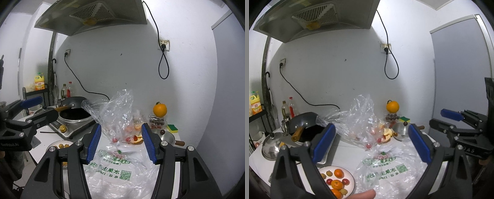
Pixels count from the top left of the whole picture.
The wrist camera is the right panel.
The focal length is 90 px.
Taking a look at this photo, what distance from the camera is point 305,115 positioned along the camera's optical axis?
0.494 m

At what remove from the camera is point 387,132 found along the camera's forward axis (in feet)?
2.003

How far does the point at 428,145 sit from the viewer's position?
6.8 cm

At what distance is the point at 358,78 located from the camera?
28.28 inches

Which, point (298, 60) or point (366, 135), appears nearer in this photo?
point (366, 135)

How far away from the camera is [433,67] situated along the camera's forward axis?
806 mm

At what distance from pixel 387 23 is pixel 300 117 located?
104.7cm

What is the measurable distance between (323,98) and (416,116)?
2.916 feet

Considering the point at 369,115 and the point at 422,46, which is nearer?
the point at 369,115

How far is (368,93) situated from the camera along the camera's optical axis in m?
0.752

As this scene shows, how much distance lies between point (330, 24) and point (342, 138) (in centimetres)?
90.7

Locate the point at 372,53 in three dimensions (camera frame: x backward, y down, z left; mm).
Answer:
(-698, -370, -15)

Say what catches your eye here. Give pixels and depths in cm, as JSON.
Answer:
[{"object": "white counter", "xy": [347, 154], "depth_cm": 41.9}]

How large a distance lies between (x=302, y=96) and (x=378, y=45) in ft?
2.593

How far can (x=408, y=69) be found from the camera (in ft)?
2.523

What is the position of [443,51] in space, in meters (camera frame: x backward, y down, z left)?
(-0.453, -0.341, -0.521)

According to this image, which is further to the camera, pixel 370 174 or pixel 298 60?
pixel 298 60

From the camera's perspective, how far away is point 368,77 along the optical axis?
0.730m
